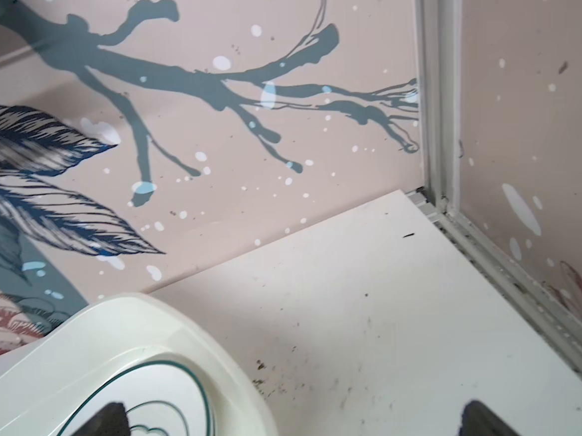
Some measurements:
- point column 573, row 113 vs the emblem at pixel column 169, row 413, which is further away
- the emblem at pixel column 169, row 413
- How far off is point column 350, row 7 from whoever took this picture?
- 0.388 m
- How far does the camera sit from point column 517, row 217?
- 0.388 m
- Relative to the camera, is point column 300, row 255 farther off than point column 176, row 381? Answer yes or no.
- yes
- Need depth of point column 188, row 201 from the camera.
- 0.477 m
- In this picture, how far from the camera is point column 403, row 154?
- 0.502 m
- Measure point column 573, row 113 to the emblem at pixel column 169, row 413, straight line.
- 0.451 m
